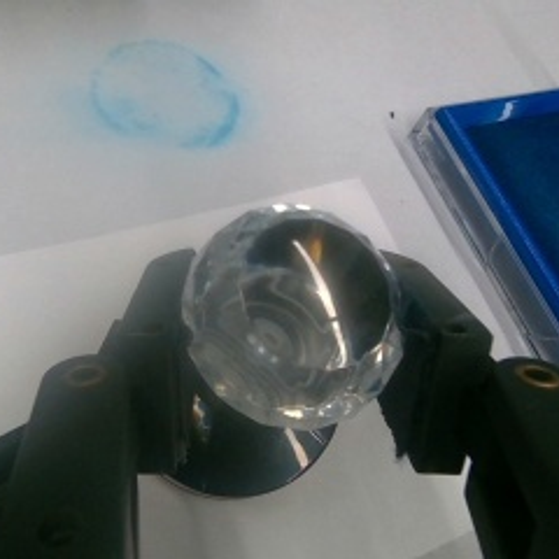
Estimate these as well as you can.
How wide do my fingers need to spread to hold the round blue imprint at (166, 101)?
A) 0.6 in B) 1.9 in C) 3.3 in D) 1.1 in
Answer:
B) 1.9 in
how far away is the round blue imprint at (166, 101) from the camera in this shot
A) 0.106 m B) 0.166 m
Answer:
B) 0.166 m
